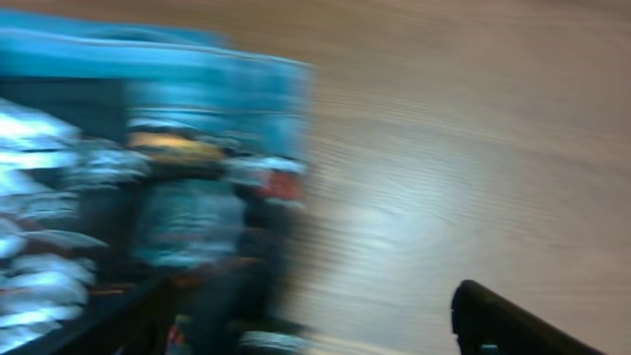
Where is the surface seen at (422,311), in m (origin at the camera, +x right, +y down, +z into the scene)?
(0.099, 0.124, 0.297)

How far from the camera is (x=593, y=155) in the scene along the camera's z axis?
316 millimetres

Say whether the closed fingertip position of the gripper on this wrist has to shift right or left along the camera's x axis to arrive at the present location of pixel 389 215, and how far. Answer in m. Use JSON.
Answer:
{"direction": "right", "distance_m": 0.071}

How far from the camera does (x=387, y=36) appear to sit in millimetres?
321

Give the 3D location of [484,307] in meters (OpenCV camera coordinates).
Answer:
(0.041, 0.032, 0.078)

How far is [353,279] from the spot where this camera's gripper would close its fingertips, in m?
0.21

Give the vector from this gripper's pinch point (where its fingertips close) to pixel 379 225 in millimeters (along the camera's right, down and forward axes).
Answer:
(60, 11, 209)

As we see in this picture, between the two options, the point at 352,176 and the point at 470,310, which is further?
the point at 352,176

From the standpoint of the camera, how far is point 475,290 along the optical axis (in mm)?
83

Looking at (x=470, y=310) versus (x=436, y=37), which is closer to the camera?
(x=470, y=310)

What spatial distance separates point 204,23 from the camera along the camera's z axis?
318 mm

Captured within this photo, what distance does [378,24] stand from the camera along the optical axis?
1.057 feet

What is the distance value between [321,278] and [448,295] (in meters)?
0.12

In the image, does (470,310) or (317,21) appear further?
(317,21)

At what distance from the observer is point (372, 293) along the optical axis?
0.30 metres

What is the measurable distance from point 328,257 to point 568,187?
24.6cm

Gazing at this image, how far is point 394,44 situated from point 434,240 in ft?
0.64

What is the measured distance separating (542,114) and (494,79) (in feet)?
0.20

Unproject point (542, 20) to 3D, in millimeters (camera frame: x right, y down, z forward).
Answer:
(234, -163, 327)

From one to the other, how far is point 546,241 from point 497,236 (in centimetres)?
4.9

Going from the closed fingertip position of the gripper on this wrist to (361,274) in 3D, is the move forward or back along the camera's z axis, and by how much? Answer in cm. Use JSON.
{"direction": "forward", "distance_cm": 20.4}

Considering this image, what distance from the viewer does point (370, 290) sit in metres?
0.30

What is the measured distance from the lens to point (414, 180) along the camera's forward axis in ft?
1.01

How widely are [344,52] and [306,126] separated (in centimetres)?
8.5

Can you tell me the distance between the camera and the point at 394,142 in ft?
1.02
